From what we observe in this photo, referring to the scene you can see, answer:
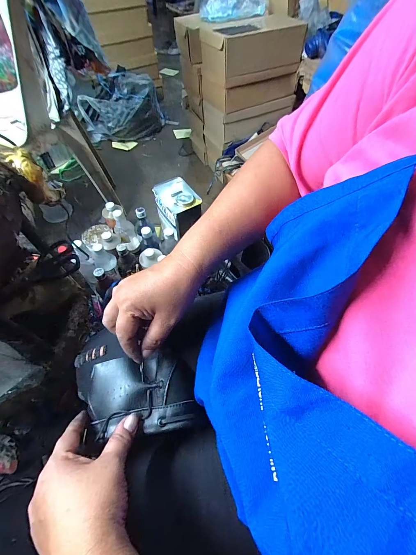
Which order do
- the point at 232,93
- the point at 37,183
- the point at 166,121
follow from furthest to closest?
the point at 166,121 > the point at 232,93 > the point at 37,183

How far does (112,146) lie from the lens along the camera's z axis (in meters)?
1.35

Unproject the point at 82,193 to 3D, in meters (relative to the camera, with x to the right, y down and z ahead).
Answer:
(-0.559, -0.374, 1.135)

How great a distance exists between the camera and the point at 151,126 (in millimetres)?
1395

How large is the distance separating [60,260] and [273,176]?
1.478 ft

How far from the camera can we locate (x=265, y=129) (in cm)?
103.6

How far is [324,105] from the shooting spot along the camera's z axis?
0.23 metres

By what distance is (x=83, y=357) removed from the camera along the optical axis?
0.33 m

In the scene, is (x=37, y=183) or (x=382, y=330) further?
(x=37, y=183)

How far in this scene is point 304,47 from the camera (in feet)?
2.87

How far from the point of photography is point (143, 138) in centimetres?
138.6

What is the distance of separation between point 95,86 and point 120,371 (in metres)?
1.67

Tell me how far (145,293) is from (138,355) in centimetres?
7.5

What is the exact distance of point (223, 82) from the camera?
842 mm

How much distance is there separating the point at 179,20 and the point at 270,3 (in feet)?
1.08

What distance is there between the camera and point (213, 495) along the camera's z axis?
0.25 m

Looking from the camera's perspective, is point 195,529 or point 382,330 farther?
point 195,529

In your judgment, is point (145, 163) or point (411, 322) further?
point (145, 163)

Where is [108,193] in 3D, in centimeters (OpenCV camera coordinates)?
(-36.9, -31.1, 94.3)

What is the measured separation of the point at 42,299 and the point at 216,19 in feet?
3.67

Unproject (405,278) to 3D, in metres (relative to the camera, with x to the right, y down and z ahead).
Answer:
(0.106, 0.001, 0.136)

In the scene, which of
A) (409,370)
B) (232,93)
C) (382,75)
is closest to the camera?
(409,370)
